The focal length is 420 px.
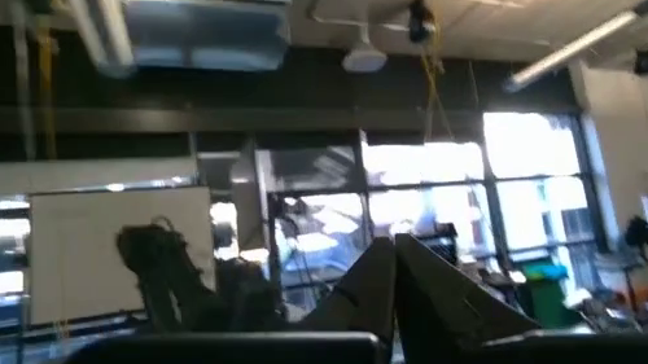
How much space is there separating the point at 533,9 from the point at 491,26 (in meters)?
0.363

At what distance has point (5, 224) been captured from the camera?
295.0 cm

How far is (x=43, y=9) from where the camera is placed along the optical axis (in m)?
2.970

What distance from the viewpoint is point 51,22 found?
10.251ft

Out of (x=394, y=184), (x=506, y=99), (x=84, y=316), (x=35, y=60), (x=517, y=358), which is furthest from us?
(x=506, y=99)

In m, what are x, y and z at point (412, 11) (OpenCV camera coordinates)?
(0.735, -1.406, 3.408)

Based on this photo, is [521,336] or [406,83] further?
[406,83]

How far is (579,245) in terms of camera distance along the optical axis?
176.86 inches

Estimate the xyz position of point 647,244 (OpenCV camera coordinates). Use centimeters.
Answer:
(315.6, 60.8, 385.3)

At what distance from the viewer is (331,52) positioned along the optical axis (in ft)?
12.654

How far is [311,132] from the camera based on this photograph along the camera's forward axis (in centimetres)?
376.6

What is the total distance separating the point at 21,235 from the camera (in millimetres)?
2970

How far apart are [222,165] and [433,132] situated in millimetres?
2034

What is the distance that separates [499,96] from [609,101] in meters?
1.329

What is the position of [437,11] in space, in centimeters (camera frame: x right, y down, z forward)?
(95.2, -142.9, 344.7)

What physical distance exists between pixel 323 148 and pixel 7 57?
2373 mm

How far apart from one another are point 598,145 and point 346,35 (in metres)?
3.040

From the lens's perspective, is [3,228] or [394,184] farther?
[394,184]

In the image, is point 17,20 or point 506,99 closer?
point 17,20

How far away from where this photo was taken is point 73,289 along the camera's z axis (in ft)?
9.087

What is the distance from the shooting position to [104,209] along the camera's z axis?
2.870 meters

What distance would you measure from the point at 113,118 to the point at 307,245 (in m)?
1.796

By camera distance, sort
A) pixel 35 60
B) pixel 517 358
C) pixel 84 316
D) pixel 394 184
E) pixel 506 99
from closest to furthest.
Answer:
pixel 517 358, pixel 84 316, pixel 35 60, pixel 394 184, pixel 506 99
